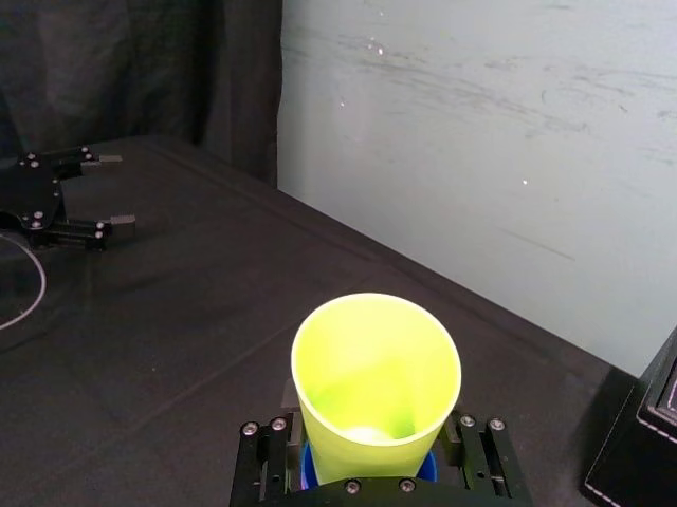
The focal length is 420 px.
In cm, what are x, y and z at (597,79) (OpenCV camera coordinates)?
(32.3, -23.0, 52.4)

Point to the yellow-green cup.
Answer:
(376,381)

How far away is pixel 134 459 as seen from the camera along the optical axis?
28.1 cm

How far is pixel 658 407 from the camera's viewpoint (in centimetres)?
23.2

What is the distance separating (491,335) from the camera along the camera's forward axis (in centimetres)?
40.8

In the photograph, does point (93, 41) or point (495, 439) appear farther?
point (93, 41)

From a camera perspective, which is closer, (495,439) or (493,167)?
(495,439)

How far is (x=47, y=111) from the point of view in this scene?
679mm

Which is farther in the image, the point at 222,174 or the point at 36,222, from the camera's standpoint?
the point at 222,174

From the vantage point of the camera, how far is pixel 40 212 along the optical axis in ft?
1.043

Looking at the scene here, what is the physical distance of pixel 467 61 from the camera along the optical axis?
2.075 feet

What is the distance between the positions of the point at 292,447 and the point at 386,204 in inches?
28.76

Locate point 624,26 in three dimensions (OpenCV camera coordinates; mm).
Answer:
(333, -276, 488)

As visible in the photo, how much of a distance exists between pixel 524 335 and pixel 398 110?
48.9 centimetres

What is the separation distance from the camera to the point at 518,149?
2.046 ft

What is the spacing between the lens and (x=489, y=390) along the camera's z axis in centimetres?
35.2

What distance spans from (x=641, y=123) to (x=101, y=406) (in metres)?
0.648

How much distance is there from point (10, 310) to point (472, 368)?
43.1cm
